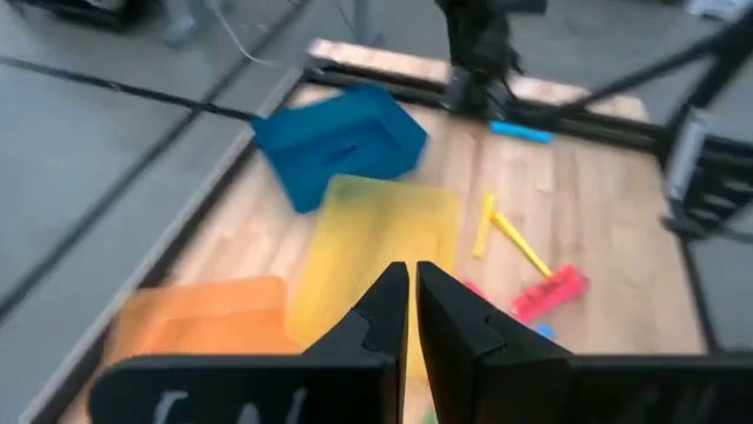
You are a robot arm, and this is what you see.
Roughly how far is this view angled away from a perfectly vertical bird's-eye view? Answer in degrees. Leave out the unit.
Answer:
38
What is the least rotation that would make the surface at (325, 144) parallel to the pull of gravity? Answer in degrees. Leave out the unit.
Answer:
90
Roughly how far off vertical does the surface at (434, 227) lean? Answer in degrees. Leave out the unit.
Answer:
89
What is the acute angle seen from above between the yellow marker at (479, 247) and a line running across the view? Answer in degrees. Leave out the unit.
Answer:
71
